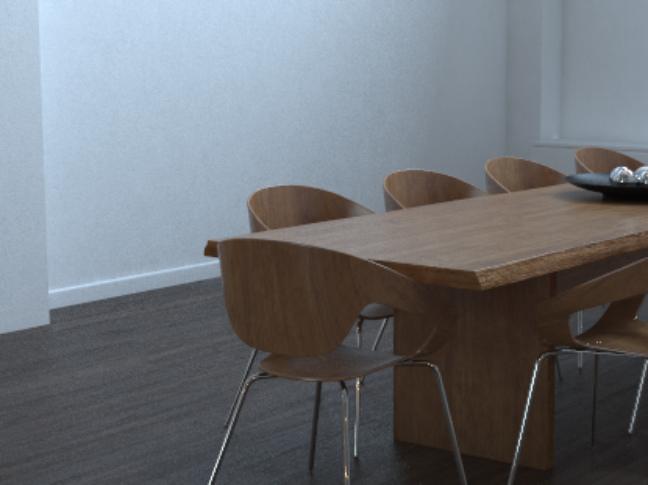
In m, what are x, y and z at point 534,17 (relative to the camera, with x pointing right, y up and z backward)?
(1.55, 1.65, -10.09)

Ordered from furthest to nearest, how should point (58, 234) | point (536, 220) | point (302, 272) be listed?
point (58, 234), point (536, 220), point (302, 272)

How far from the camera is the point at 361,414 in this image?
5.05m

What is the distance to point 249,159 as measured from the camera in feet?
26.8

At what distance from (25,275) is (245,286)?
10.2 feet

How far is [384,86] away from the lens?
9.13 m

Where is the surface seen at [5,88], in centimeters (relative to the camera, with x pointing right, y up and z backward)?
(-144, 70, -642)

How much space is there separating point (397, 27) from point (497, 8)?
1.25 meters

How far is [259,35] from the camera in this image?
8.15 metres

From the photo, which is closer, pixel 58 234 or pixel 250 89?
pixel 58 234

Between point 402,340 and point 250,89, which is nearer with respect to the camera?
point 402,340

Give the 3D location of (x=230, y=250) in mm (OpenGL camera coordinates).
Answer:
(-249, -21, -3734)

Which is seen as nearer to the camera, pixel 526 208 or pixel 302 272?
pixel 302 272

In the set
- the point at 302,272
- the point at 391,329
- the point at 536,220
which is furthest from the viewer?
the point at 391,329

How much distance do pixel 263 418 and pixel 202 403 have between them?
0.33 m

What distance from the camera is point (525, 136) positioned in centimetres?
1025

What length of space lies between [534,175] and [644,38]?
4002mm

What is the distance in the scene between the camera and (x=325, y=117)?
28.5ft

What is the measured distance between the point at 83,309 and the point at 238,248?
354 centimetres

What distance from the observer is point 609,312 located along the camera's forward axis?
14.5ft

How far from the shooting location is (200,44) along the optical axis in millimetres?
7780

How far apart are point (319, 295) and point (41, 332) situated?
3.22m

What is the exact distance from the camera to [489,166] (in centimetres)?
606
